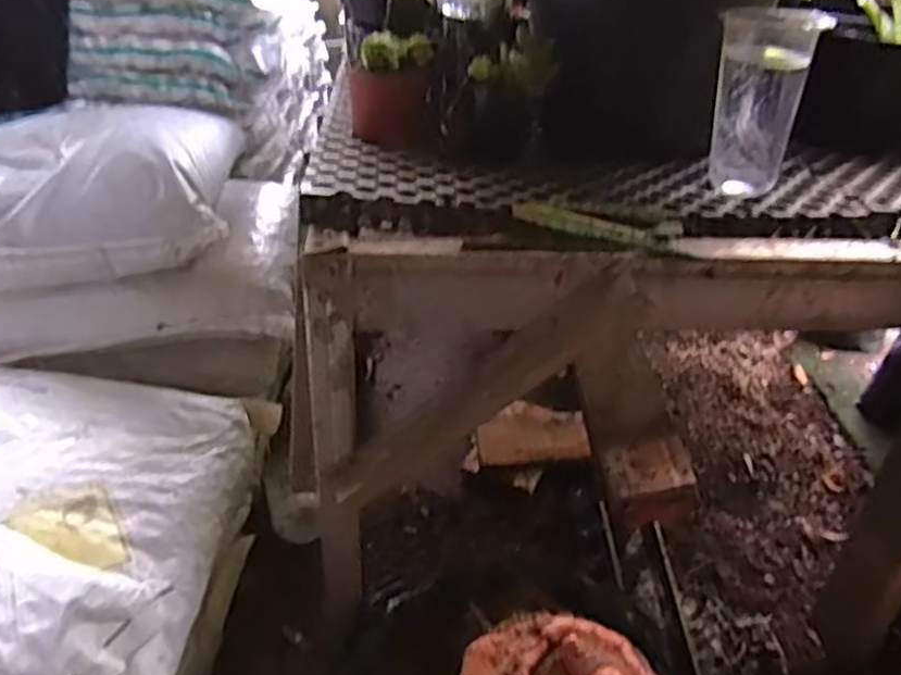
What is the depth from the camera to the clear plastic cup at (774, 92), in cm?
66.3
